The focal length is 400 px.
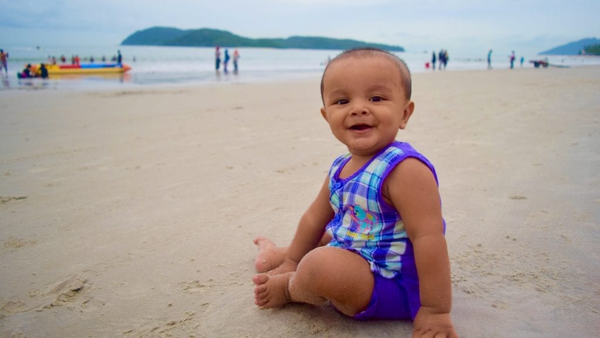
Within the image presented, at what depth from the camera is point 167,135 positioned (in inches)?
208

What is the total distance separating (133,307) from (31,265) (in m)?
0.75

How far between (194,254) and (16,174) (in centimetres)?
245

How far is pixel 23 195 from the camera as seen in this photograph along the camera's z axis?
10.1 feet

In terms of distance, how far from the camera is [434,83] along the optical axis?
14.8 m

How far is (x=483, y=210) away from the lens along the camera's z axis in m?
2.61

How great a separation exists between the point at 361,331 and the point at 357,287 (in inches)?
7.4

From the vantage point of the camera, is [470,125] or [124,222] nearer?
[124,222]

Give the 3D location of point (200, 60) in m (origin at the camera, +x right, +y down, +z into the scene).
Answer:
(-11.50, -12.51, 46.38)

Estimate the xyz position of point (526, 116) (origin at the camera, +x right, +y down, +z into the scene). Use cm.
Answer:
(338, -78, 601)

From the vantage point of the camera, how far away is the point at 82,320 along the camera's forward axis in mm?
1621

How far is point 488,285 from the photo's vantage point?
71.1 inches

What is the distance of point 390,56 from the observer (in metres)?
1.56

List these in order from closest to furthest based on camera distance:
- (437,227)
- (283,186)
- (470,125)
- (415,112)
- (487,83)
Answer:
(437,227)
(283,186)
(470,125)
(415,112)
(487,83)

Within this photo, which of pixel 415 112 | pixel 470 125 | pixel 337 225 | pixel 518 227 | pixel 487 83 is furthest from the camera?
pixel 487 83

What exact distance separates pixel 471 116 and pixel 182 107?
5.39 m

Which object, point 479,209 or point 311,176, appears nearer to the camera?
point 479,209

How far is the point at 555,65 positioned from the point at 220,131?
120ft

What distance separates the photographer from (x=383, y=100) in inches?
60.0

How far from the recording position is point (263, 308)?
169 cm

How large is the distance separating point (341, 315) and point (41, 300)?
4.24ft

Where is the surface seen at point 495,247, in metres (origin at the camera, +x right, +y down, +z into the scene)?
(1.04, 0.42, 2.13)
